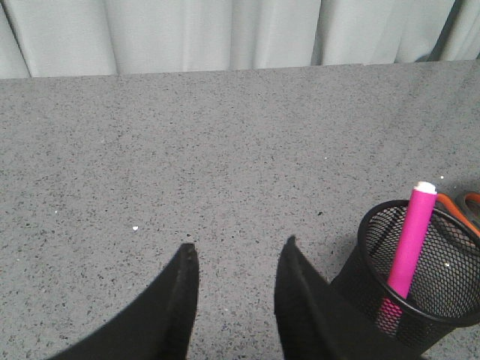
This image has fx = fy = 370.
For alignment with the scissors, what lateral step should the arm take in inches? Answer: right: 9.2 inches
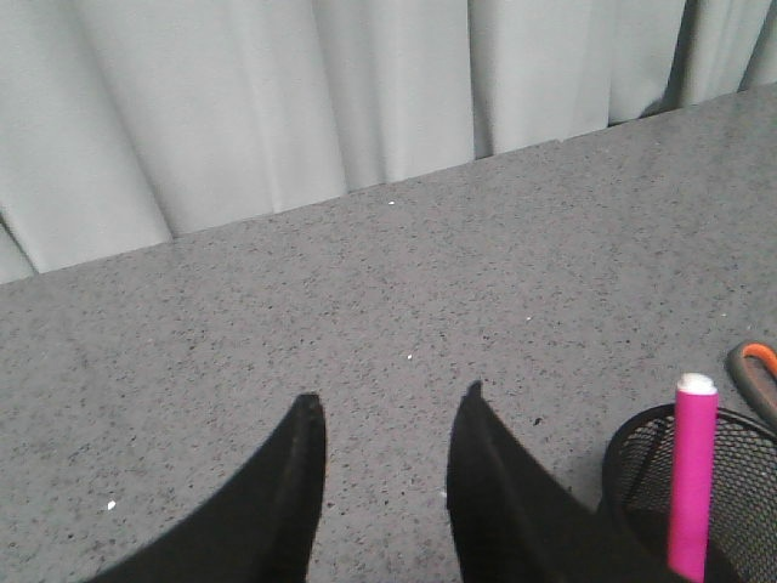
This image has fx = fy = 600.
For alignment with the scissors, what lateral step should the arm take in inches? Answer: right: 9.4 inches
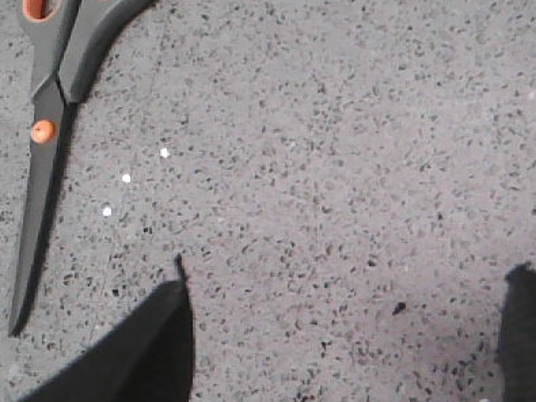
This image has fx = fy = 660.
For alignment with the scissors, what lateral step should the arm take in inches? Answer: left: 4.8 inches
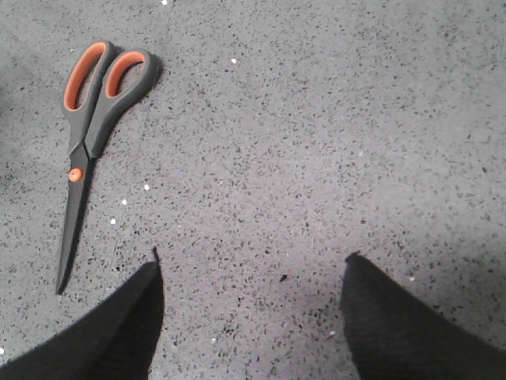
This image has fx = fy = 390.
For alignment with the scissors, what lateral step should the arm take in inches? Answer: left: 4.7 inches
